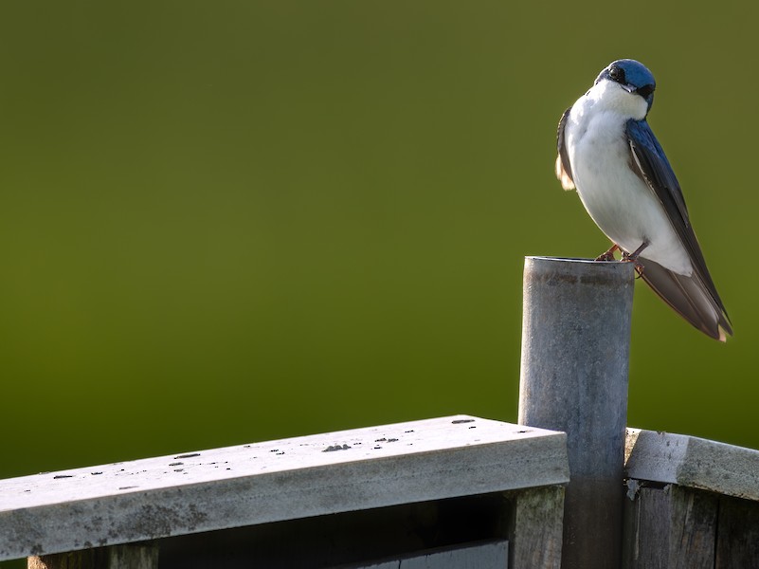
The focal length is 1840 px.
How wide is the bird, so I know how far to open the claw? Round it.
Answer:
About 4 centimeters.
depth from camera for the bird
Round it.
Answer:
About 79 centimeters.
